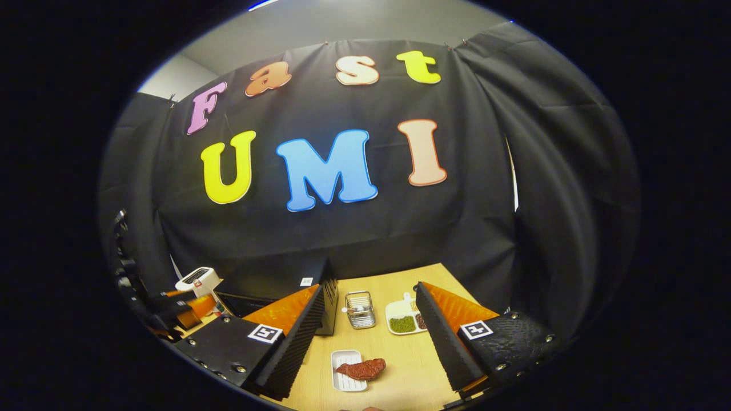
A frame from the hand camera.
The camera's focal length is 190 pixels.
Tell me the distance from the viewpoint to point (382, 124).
60.6 cm
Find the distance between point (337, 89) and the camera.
56.4 cm
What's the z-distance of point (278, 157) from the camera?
59.4 cm
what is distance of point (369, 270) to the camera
70.0 cm
